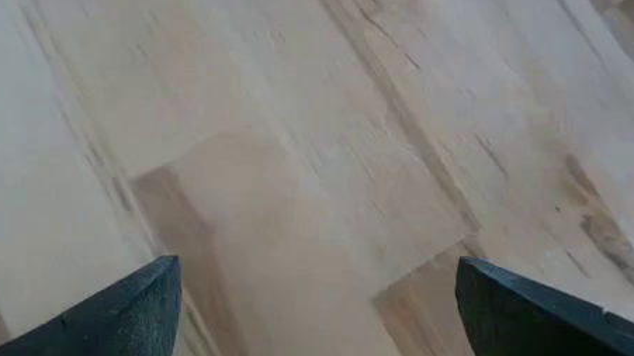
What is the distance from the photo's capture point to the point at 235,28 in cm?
14.4

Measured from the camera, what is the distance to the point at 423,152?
14.8cm

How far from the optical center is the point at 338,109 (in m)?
0.145

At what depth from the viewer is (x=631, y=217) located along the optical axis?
0.160 meters

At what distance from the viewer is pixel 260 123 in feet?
0.453

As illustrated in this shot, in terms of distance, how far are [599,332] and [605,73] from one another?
132 mm

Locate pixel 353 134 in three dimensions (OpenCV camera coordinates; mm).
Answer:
(11, -13, 144)

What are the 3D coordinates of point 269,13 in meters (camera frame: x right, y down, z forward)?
(-0.016, -0.053, 0.148)

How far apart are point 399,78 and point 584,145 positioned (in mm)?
68

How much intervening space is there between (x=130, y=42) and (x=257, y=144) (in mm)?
49

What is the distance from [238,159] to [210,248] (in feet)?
0.089

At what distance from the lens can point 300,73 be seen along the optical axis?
5.71 inches

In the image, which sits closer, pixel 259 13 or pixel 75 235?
pixel 75 235

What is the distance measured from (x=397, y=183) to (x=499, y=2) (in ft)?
0.264

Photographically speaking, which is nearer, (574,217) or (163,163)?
(163,163)

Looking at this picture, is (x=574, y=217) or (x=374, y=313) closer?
(x=374, y=313)

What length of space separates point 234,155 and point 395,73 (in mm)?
60

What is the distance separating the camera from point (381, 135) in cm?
14.6

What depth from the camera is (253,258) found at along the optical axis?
0.418 feet

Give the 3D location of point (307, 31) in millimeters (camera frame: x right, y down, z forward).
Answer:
(-4, -47, 149)

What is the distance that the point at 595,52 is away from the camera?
0.174 meters
